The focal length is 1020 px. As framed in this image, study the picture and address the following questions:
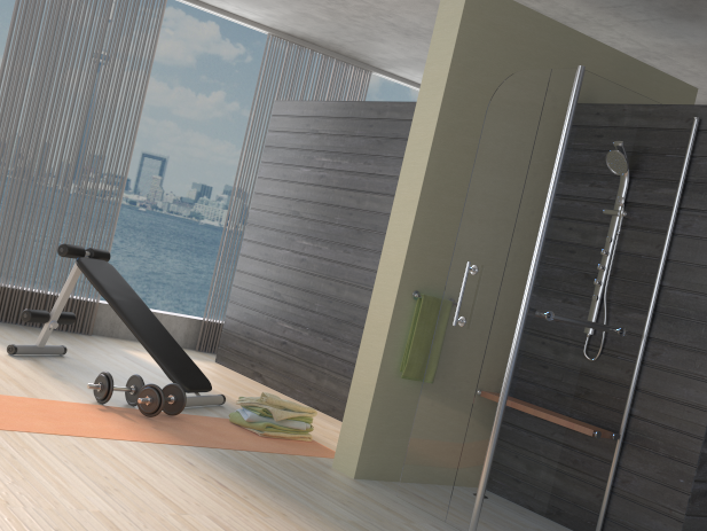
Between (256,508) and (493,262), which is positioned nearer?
(256,508)

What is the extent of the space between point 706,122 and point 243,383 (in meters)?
3.86

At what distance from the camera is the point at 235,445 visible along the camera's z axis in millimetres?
5140

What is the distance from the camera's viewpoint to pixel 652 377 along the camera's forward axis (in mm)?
4756

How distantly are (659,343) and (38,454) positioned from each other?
2820 millimetres

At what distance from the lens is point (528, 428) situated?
444cm

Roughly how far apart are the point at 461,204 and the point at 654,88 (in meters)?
1.55

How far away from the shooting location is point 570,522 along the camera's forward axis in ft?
15.3

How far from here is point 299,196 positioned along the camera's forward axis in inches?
298

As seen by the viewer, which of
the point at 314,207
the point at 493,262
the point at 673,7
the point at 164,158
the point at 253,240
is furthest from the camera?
the point at 164,158

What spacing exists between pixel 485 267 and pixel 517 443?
0.79m

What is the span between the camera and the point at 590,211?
14.7 feet

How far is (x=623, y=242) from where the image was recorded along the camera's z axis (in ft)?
15.2

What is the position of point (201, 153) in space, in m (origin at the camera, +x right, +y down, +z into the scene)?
(-5.51, -4.06, 36.93)

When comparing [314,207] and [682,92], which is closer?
[682,92]

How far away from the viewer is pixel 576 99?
4321 millimetres

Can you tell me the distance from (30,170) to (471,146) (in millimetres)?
3863

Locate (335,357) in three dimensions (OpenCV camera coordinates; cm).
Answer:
(-12, 62, 683)

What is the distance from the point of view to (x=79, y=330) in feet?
26.1

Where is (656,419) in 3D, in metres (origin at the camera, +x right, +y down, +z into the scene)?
(1.41, 0.71, 4.69)

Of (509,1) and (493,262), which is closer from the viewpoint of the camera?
(493,262)

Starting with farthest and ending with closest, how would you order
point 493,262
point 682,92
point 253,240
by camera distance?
1. point 253,240
2. point 682,92
3. point 493,262

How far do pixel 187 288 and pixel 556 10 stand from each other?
31.9 metres
